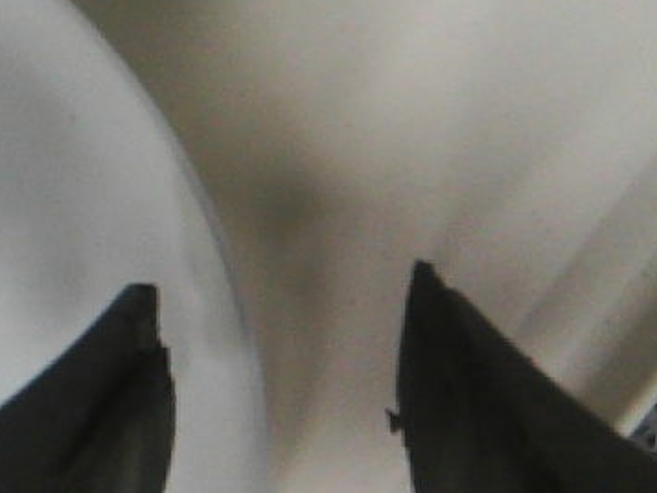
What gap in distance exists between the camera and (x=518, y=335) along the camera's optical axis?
0.152 m

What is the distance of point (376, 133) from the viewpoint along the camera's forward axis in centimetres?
14.1

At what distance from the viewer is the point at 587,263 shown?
15.0 centimetres

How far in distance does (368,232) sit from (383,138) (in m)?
0.015

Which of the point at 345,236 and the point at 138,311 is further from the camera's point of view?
the point at 345,236

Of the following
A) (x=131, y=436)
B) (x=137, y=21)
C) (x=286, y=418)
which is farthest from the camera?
(x=286, y=418)

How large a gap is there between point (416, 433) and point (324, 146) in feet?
0.147

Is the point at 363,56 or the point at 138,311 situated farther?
the point at 363,56

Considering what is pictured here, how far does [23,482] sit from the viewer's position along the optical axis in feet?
0.249

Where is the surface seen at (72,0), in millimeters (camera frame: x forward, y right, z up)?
(131, -38, 36)

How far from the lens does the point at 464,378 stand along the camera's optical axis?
0.349 ft

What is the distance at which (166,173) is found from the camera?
130 millimetres

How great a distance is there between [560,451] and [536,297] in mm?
68

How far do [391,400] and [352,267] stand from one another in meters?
0.023

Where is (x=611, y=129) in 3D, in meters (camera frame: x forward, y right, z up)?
(0.145, 0.045, 0.019)

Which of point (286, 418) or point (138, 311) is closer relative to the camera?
point (138, 311)

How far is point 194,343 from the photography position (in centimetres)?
13.8

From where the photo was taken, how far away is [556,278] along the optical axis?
0.494 feet

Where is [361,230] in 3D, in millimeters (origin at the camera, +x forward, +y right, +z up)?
(145, 5, 3)

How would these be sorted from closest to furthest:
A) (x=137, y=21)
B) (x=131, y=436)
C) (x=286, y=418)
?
1. (x=131, y=436)
2. (x=137, y=21)
3. (x=286, y=418)

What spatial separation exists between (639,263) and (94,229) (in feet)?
0.284

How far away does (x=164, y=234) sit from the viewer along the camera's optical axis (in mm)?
133

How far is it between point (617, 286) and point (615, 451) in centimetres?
6.9
